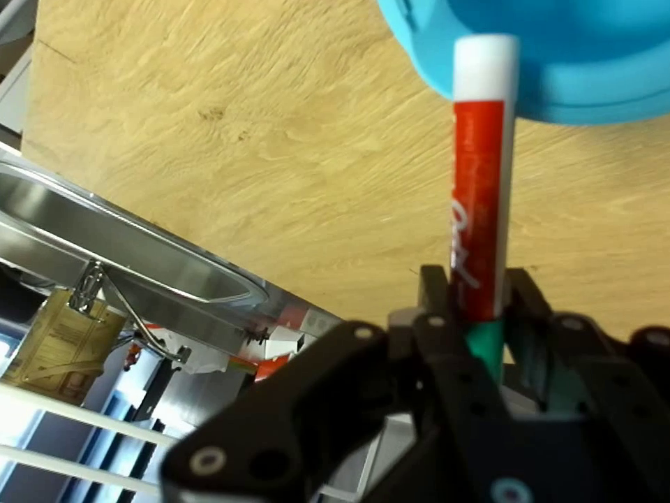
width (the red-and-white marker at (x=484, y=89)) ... 0.6 inches.
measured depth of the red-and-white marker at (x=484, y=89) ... 5.3 inches.
